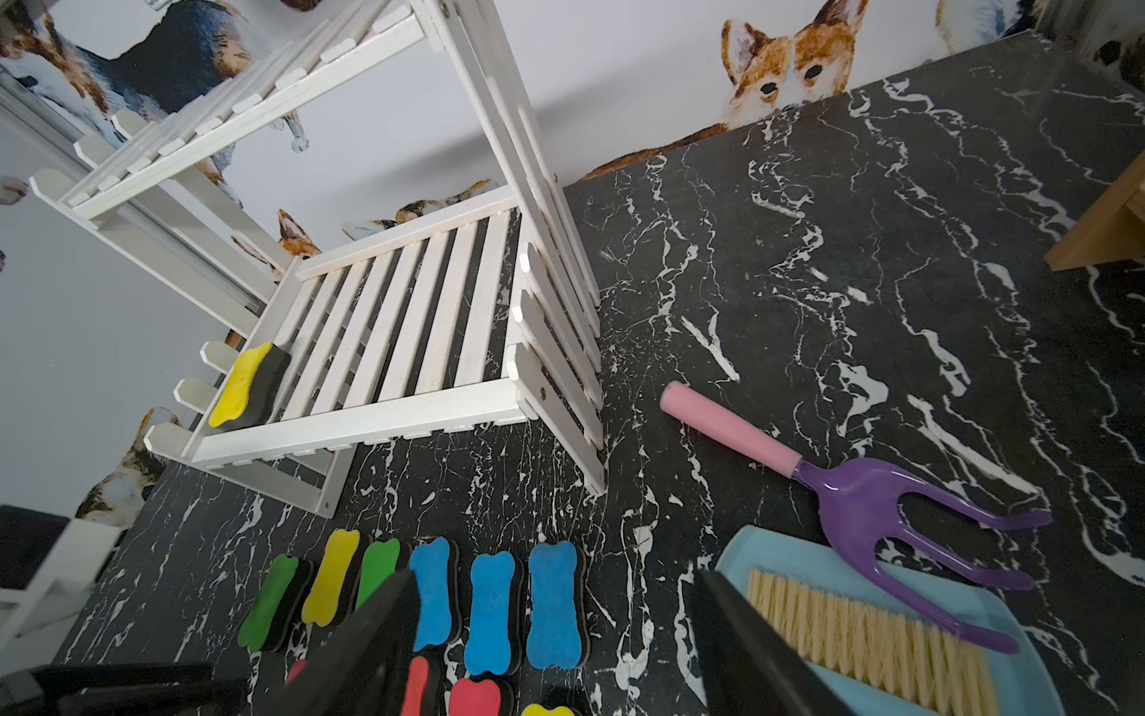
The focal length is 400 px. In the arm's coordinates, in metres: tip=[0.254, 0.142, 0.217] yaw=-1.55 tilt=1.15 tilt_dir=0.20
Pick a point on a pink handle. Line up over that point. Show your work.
Pink handle: at (681, 401)
Spot straight below the gripper: (691, 655)
Error right in the image ~ 0.025 m, ignoring height (the point only appears left of the landing spot because of the viewpoint)
Error up in the image ~ 0.151 m
Image right, in the arm's axes = (cos(yaw), sin(yaw)) = (cos(-1.55), sin(-1.55)) = (0.021, -1.000)
Image up, in the arm's axes = (-sin(yaw), cos(yaw)) = (1.000, 0.021)
Move = error right * image right + error up * image up = 0.025 * (0.021, -1.000) + 0.151 * (1.000, 0.021) = (0.152, -0.022) m
New position = tip + move = (0.254, 0.142) + (0.152, -0.022) = (0.406, 0.120) m
Distance to move = sqrt(0.152**2 + (-0.022)**2) = 0.154 m
Already lined up (within 0.02 m)? 0.154 >= 0.02, so no
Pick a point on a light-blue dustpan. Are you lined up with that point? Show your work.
Light-blue dustpan: at (765, 550)
Spot straight below the gripper: (691, 655)
Error right in the image ~ 0.057 m
Error up in the image ~ 0.051 m
Image right, in the arm's axes = (cos(yaw), sin(yaw)) = (cos(-1.55), sin(-1.55)) = (0.021, -1.000)
Image up, in the arm's axes = (-sin(yaw), cos(yaw)) = (1.000, 0.021)
Move = error right * image right + error up * image up = 0.057 * (0.021, -1.000) + 0.051 * (1.000, 0.021) = (0.052, -0.056) m
New position = tip + move = (0.254, 0.142) + (0.052, -0.056) = (0.306, 0.086) m
Distance to move = sqrt(0.052**2 + (-0.056)**2) = 0.076 m
Lined up (within 0.02 m)? 0.076 >= 0.02, so no
